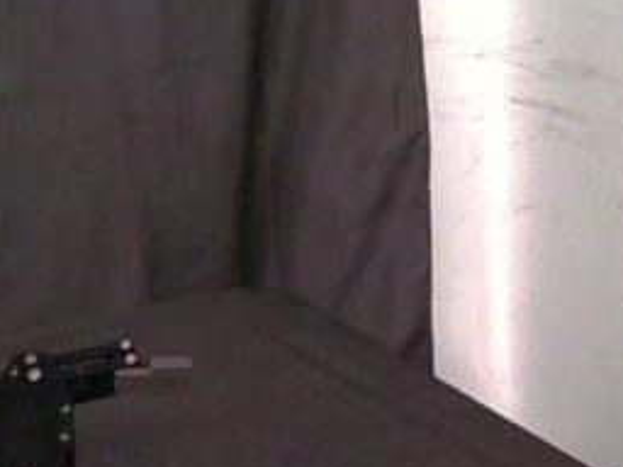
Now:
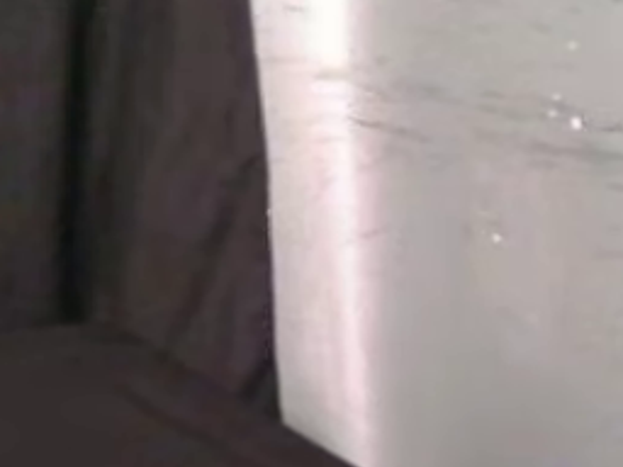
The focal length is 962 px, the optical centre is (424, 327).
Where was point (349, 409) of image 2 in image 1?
[495, 375]
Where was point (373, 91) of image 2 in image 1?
[531, 70]
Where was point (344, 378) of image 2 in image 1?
[490, 347]
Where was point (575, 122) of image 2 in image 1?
out of view
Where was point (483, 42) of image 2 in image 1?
out of view
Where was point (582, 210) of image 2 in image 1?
out of view
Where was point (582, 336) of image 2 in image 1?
out of view
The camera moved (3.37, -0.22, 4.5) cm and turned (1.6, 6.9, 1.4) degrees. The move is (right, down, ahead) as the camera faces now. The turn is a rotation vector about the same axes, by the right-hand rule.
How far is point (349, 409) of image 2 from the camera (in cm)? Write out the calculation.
Match in image 1: (495, 375)
Lens distortion: small
Without the rotation = (495, 375) rotated by (-1.6, -6.9, -1.4) degrees = (380, 402)
Parallax in x = 380 - 349 = 31 px
Pixels from centre = 380 - 424 = -44 px
Depth = (focal length · move right - pixels from centre · move ahead) / parallax = (962 · 3.37 - (-44) · 4.5) / 31 = (3241.94 - (-198)) / 31 = 3439.94 / 31 = 111.0 cm
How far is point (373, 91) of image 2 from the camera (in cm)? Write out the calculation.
Match in image 1: (531, 70)
Lens distortion: small
Without the rotation = (531, 70) rotated by (-1.6, -6.9, -1.4) degrees = (408, 99)
Parallax in x = 408 - 373 = 35 px
Pixels from centre = 408 - 424 = -16 px
Depth = (focal length · move right - pixels from centre · move ahead) / parallax = (962 · 3.37 - (-16) · 4.5) / 35 = (3241.94 - (-72)) / 35 = 3313.94 / 35 = 94.7 cm
